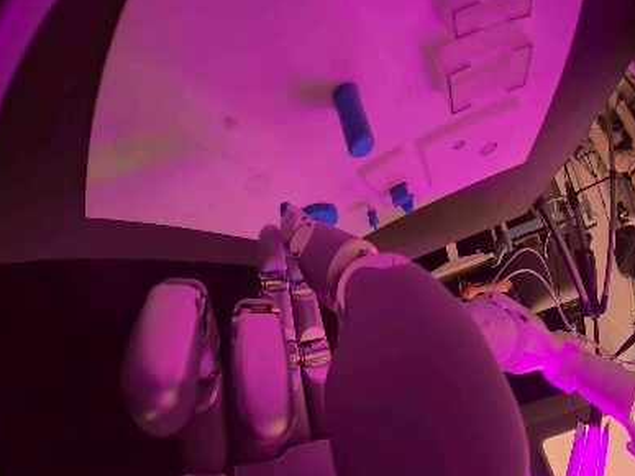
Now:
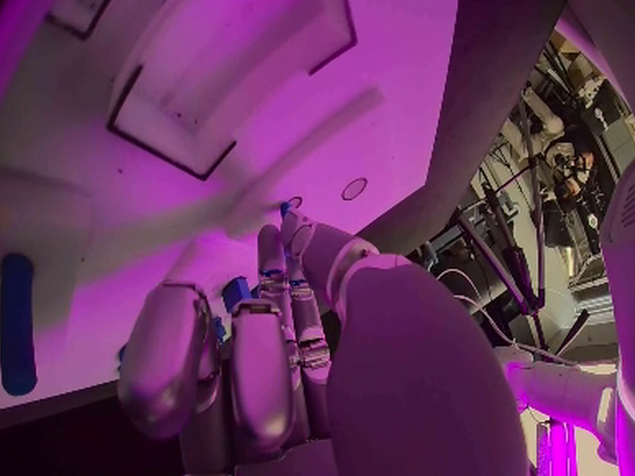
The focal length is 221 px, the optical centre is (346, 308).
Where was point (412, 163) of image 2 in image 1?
[521, 144]
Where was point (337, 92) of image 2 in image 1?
[501, 95]
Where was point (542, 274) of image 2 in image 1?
[607, 282]
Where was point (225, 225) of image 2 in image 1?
[422, 143]
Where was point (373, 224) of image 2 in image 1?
[483, 182]
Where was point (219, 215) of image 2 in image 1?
[423, 135]
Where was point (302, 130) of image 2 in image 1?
[481, 108]
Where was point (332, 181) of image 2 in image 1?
[479, 140]
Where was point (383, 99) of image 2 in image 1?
[518, 103]
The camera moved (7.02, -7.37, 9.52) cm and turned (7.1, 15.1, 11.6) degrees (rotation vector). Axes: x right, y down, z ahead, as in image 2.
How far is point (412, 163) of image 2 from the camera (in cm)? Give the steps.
Match in image 1: (521, 144)
Lens distortion: too large to triangulate
Estimated depth ≈ 18.5 cm
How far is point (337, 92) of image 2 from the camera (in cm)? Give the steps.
Match in image 1: (501, 95)
Lens distortion: too large to triangulate
Estimated depth ≈ 8.5 cm
